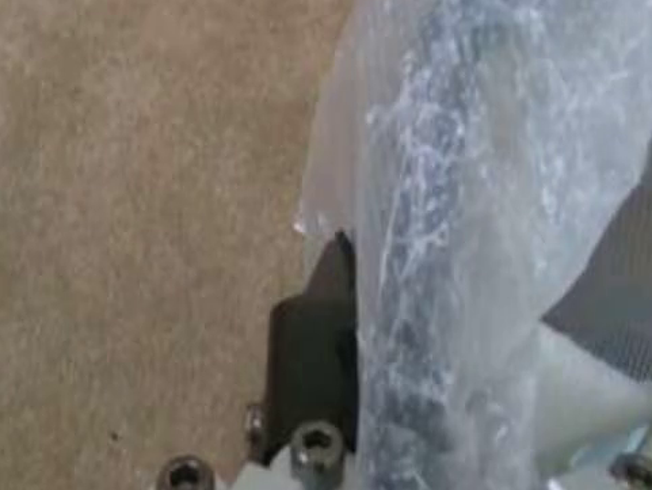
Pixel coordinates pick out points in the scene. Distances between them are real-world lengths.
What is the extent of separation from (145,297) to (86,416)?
2.77 inches

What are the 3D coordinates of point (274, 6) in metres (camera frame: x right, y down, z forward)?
(-0.045, -0.150, 0.563)

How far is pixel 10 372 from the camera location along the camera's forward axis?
0.386 meters

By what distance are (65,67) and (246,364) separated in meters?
0.217

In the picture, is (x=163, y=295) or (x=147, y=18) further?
(x=147, y=18)

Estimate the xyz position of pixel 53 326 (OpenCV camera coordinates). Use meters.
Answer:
(-0.171, 0.038, 0.405)

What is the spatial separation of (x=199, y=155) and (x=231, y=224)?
49mm

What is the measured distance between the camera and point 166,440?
1.293ft

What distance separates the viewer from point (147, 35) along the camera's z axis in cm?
51.4

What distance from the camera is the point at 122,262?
1.425ft

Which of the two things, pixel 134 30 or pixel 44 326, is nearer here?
pixel 44 326

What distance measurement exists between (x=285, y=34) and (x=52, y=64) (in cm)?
18.4

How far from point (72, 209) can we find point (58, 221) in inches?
0.44

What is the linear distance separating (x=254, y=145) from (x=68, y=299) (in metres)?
0.162

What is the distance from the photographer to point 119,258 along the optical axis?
1.426ft

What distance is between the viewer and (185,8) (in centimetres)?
53.6

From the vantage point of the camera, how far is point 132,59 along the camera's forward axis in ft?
1.649

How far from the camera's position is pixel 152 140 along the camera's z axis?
18.84 inches

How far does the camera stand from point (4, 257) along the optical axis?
1.359ft

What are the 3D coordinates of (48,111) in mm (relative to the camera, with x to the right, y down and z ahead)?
(-198, -71, 464)
